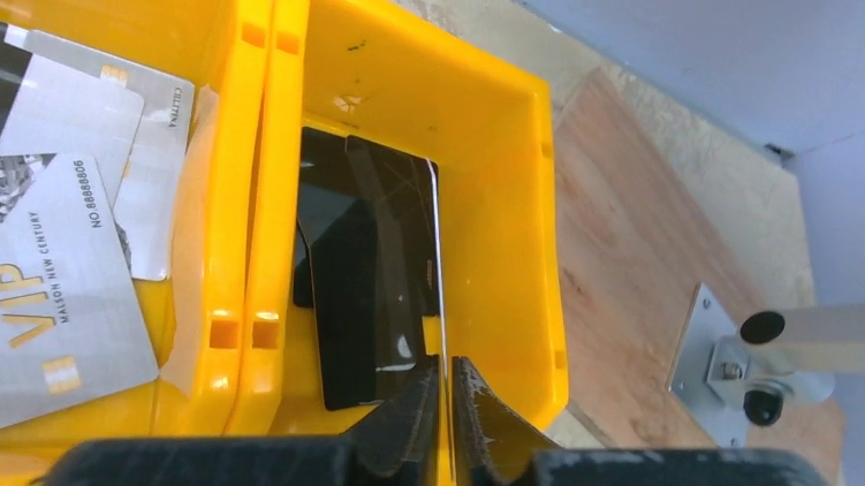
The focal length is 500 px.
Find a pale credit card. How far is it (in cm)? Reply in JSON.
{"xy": [51, 342], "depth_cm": 16.0}
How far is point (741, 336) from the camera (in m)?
0.33
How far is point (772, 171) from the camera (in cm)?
56.0
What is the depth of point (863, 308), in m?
0.28
